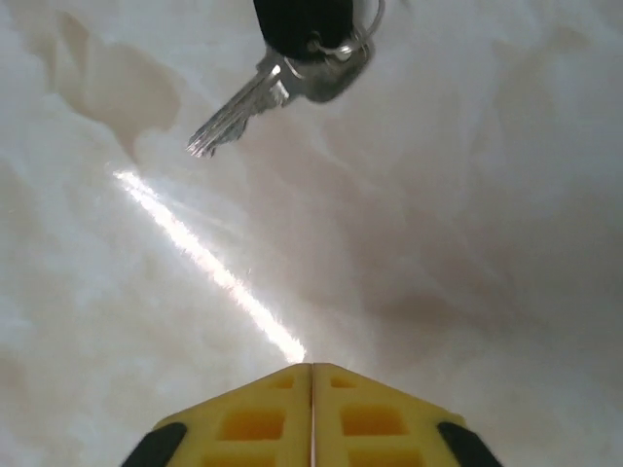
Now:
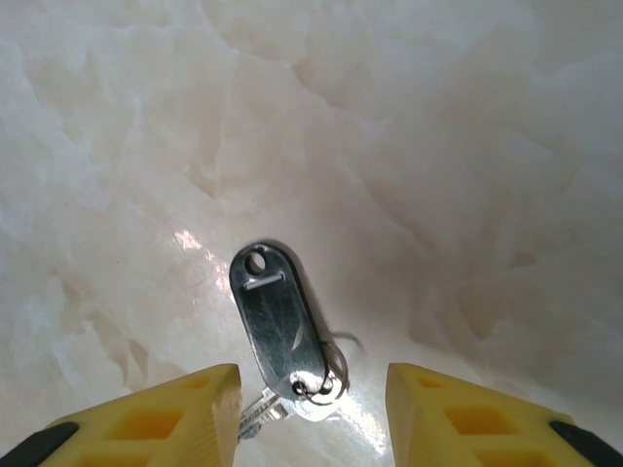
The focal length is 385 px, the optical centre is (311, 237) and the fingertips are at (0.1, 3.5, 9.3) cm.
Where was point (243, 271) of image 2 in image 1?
out of view
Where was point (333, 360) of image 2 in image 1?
[360, 18]
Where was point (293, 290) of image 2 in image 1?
out of view
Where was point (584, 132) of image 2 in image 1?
out of view
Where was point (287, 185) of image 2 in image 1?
out of view
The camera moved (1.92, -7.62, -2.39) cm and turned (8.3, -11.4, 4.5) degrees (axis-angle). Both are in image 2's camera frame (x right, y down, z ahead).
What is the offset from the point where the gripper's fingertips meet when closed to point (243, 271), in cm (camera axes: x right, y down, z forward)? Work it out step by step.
In image 1: out of view, so can't triangulate
Depth by eye ≈ 11.8 cm
Right of the camera = (x - centre x) × depth / focal length = (243 - 311) × 11.8 / 385 = -2.1 cm
Down from the camera = (y - centre y) × depth / focal length = (271 - 237) × 11.8 / 385 = 1.0 cm
From the fingertips = (right, down, depth) - fingertips = (-2.1, 1.0, 11.8) - (0.1, 3.5, 9.3) = (-2.2, -2.5, 2.5) cm
Between the fingers? no
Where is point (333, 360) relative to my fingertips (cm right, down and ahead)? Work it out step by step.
In image 1: (360, 18)
Lens distortion: small
With the camera's turn undone = (360, 18) rotated by (-8.3, 11.4, -4.5) degrees = (420, 74)
Disparity in y = 74 - 360 = -286 px
Pixels from centre = 74 - 237 = -163 px
Depth = (focal length × move down - pixels from centre × move ahead) / disparity = (385 × (-7.62) - (-163) × (-2.39)) / (-286) = (-2933.7 - 389.57) / (-286) = -3323.27 / (-286) = 11.6 cm
Right of the camera = (x - centre x) × depth / focal length = (333 - 311) × 11.6 / 385 = 0.7 cm
Down from the camera = (y - centre y) × depth / focal length = (360 - 237) × 11.6 / 385 = 3.7 cm
From the fingertips = (right, down, depth) - fingertips = (0.7, 3.7, 11.6) - (0.1, 3.5, 9.3) = (0.6, 0.2, 2.3) cm
Between the fingers? no
